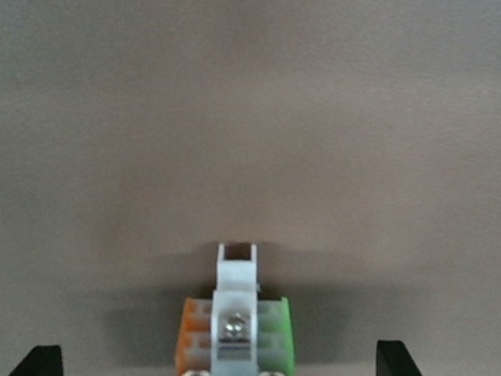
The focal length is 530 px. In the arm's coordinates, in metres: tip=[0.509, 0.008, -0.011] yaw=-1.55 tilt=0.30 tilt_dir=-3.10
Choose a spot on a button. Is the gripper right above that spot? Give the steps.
Button: pixel (234, 368)
Where the gripper would land: (222, 355)
Gap right in the picture ≈ 0.006 m
Gap up in the picture ≈ 0.027 m (measured parallel to the ground, though from here the point appears below the landing spot)
Picture right, in the arm's axes = (cos(yaw), sin(yaw)) = (cos(-1.55), sin(-1.55)) = (0.021, -1.000)
Picture up, in the arm's axes = (-sin(yaw), cos(yaw)) = (1.000, 0.021)
Move = gap right × picture right + gap up × picture up = 0.006 × (0.021, -1.000) + 0.027 × (1.000, 0.021) = (0.027, -0.005) m
Target = tip + move = (0.509, 0.008) + (0.027, -0.005) = (0.536, 0.003) m
Length of the move = √(0.027² + (-0.005)²) = 0.027 m
Lined up (within 0.02 m)? 0.027 ≥ 0.02, so no
